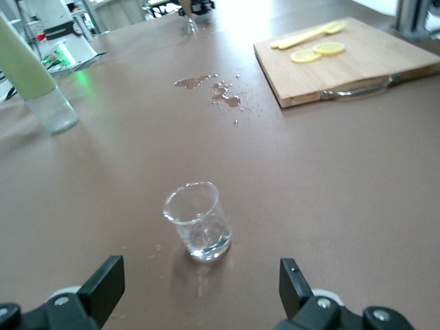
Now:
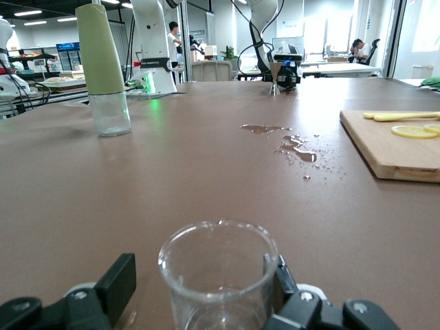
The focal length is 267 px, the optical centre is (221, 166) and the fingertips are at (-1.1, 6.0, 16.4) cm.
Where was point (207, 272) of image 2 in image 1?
[189, 211]
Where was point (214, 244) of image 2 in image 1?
[187, 196]
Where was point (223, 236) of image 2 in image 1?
[190, 191]
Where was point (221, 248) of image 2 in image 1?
[191, 197]
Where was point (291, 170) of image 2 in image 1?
[224, 118]
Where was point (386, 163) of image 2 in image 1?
[285, 96]
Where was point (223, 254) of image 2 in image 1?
[193, 199]
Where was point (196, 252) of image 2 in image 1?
[178, 203]
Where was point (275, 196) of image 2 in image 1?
[216, 145]
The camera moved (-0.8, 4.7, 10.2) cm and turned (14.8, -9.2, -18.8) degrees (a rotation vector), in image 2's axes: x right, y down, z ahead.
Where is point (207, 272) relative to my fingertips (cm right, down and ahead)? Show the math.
In image 1: (189, 211)
Lens distortion: small
With the camera's turn undone = (189, 211) rotated by (-14.8, 9.2, 18.8) degrees = (205, 278)
Shift in y = 278 − 272 = 6 px, too small to triangulate
Depth by eye ≈ 15.9 cm
Right of the camera = (x − centre x) × depth / focal length = (207 − 221) × 15.9 / 267 = -0.8 cm
Down from the camera = (y − centre y) × depth / focal length = (272 − 166) × 15.9 / 267 = 6.3 cm
Offset = (right, down, depth) − fingertips = (-0.8, 6.3, 15.9) − (-1.1, 6.0, 16.4) = (0.3, 0.3, -0.5) cm
Would closing now pinch that exact spot? yes
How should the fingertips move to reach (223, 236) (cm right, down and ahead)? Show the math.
In image 1: (190, 191)
Lens distortion: small
With the camera's turn undone = (190, 191) rotated by (-14.8, 9.2, 18.8) degrees = (214, 257)
Shift in y = 257 − 236 = 21 px
Pixels from centre = 257 − 166 = 91 px
Depth = (focal length × move down − pixels from centre × move ahead) / shift = (267 × 4.7 − 91 × 10.2) / 21 = (1254.9 − 928.2) / 21 = 326.7 / 21 = 15.6 cm
Right of the camera = (x − centre x) × depth / focal length = (223 − 221) × 15.6 / 267 = 0.1 cm
Down from the camera = (y − centre y) × depth / focal length = (236 − 166) × 15.6 / 267 = 4.1 cm
Offset = (right, down, depth) − fingertips = (0.1, 4.1, 15.6) − (-1.1, 6.0, 16.4) = (1.2, -1.9, -0.8) cm
Would closing now pinch that exact spot? no
